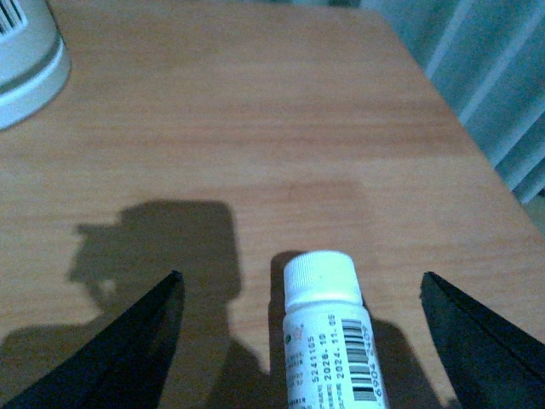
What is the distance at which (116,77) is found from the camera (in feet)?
0.691

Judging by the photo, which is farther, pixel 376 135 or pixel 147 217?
pixel 376 135

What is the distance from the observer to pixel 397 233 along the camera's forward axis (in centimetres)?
16.1

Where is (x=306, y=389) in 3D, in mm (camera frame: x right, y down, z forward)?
(9, 51, 96)

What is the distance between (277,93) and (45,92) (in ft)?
0.441

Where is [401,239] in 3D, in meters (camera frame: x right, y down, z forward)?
(0.061, 0.014, 0.159)

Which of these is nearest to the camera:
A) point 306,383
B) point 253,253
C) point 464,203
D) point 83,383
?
point 83,383

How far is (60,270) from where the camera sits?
0.130m

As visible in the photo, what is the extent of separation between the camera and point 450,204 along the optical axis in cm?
17.7

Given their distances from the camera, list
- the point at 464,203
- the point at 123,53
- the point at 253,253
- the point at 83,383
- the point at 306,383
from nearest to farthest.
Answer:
the point at 83,383 → the point at 306,383 → the point at 253,253 → the point at 464,203 → the point at 123,53

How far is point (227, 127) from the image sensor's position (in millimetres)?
194

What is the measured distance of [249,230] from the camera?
0.501 feet

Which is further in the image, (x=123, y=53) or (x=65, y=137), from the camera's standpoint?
(x=123, y=53)

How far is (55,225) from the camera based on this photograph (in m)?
0.141

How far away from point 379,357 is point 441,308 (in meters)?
0.046

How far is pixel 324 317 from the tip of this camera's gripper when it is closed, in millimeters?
15

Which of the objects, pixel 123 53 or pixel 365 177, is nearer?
pixel 365 177

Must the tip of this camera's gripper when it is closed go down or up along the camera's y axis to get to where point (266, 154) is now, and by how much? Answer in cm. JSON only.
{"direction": "up", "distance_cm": 5.2}

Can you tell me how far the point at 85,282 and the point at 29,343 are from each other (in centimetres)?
2.6

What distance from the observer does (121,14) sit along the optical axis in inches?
10.26

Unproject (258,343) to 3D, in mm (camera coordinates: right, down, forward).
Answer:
(-5, 49, 123)

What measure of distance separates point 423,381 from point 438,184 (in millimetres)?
106

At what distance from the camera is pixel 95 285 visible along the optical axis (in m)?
0.129

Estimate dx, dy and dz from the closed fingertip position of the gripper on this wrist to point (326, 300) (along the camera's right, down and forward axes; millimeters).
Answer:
(10, 7, 9)

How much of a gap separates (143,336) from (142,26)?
0.825 feet

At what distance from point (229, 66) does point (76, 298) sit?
17.6cm

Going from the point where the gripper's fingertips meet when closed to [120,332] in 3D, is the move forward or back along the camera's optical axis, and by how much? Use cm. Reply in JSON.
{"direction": "back", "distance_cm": 2.7}
